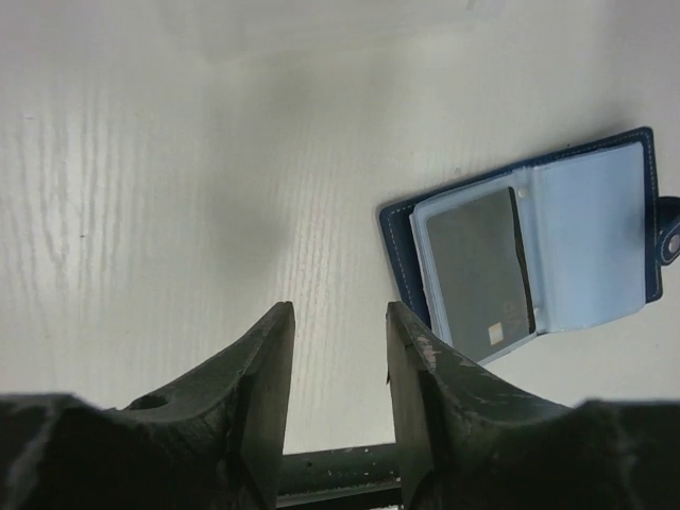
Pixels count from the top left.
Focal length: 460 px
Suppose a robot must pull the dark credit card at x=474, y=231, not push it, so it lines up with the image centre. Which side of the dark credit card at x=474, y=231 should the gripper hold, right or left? left
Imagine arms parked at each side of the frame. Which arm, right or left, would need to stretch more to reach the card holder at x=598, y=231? left
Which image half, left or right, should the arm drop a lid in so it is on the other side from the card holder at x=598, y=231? left
